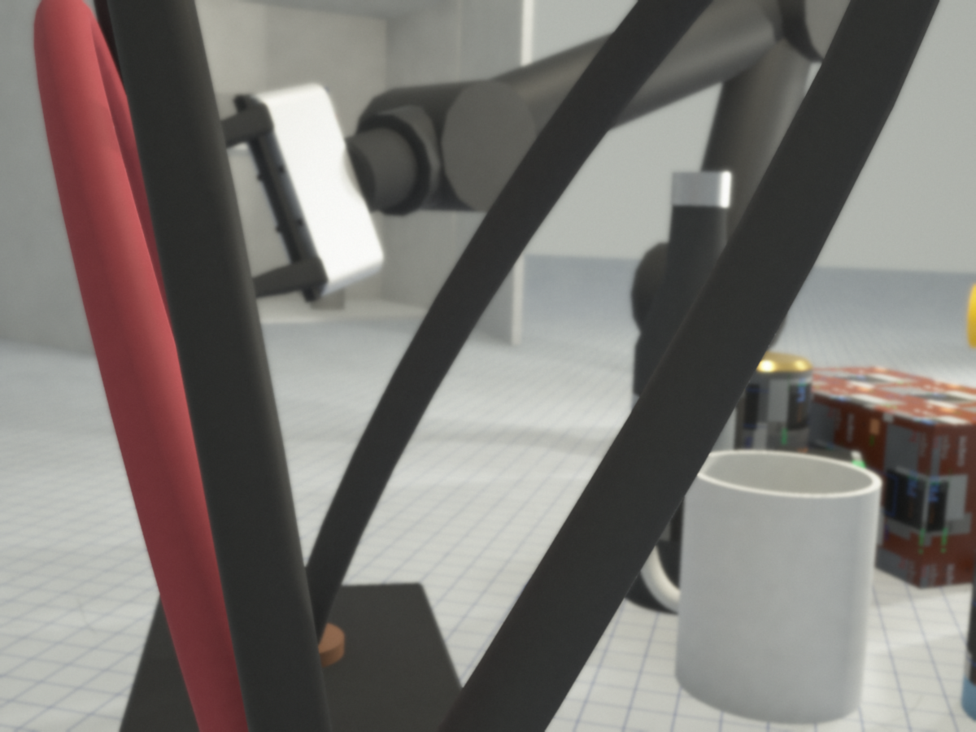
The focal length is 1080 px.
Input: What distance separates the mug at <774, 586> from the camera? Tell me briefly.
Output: I'd say 17.4 inches.
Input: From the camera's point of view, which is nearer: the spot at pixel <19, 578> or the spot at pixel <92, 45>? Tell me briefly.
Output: It looks like the spot at pixel <92, 45> is nearer.
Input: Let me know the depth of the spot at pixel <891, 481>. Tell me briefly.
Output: Around 25.2 inches.
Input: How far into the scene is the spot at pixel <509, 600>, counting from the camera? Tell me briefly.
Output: The spot at pixel <509, 600> sits about 22.9 inches away.
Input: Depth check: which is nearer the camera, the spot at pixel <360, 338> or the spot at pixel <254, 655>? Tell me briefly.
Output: The spot at pixel <254, 655>, by the look of it.
